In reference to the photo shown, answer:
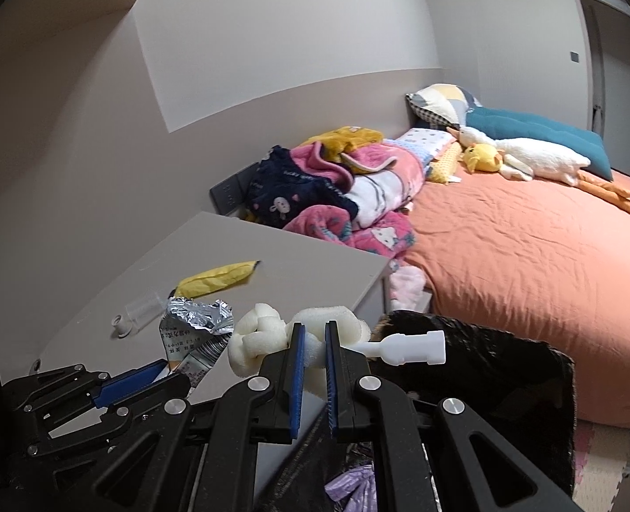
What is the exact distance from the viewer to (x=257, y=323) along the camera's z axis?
5.70 inches

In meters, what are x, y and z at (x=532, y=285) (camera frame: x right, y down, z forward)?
(0.606, 0.076, 0.572)

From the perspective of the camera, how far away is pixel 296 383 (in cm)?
8.2

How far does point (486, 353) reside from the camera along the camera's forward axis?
320 millimetres

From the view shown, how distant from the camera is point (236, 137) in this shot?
0.664 meters

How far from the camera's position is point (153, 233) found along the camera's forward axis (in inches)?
21.82

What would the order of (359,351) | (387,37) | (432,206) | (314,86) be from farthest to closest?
(387,37), (432,206), (314,86), (359,351)

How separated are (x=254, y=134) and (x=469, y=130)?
1.226m

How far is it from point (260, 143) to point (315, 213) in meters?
0.351

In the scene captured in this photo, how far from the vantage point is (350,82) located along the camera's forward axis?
3.213ft

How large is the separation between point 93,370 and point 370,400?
0.450 meters

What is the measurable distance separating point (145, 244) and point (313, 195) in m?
0.408

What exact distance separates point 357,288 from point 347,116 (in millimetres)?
937

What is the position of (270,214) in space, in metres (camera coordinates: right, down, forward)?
(-0.107, -0.099, 0.641)

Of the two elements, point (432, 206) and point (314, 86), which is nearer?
point (314, 86)

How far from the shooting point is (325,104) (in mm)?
897

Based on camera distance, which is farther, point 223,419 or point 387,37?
point 387,37

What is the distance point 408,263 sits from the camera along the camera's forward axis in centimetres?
73.3

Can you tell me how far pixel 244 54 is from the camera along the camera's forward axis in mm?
587

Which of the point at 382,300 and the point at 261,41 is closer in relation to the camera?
the point at 382,300

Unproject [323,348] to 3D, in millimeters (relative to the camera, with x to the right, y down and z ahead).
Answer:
(4, 43, 121)

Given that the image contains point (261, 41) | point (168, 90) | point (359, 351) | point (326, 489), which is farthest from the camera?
point (261, 41)

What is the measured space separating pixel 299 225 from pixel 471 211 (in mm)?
695
